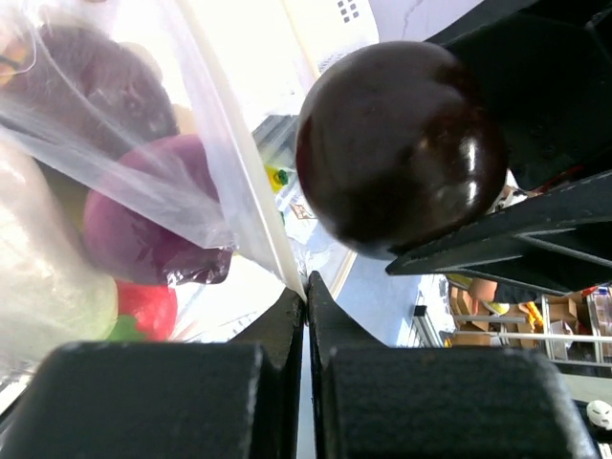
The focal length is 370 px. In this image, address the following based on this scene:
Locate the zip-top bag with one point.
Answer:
(229, 172)

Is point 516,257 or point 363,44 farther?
point 363,44

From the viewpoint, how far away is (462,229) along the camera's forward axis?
0.377 feet

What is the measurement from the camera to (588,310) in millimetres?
3977

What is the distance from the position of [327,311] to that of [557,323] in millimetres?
4933

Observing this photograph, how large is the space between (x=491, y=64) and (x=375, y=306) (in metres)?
0.572

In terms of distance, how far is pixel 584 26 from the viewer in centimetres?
12.7

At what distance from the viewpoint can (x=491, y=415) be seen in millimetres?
31

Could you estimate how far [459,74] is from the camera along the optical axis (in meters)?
0.115

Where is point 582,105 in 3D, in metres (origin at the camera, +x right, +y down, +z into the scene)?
(0.103, -0.048, 0.139)

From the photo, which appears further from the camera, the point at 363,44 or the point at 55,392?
the point at 363,44

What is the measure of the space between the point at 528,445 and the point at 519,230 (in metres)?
0.087

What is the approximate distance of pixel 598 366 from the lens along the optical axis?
384.6 centimetres

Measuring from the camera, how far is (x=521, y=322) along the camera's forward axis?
4070 millimetres

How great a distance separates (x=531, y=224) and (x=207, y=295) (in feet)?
1.024

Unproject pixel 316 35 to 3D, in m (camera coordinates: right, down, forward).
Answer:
(0.010, -0.289, 0.547)

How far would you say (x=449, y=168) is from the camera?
11.1cm

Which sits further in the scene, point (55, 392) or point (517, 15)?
point (517, 15)
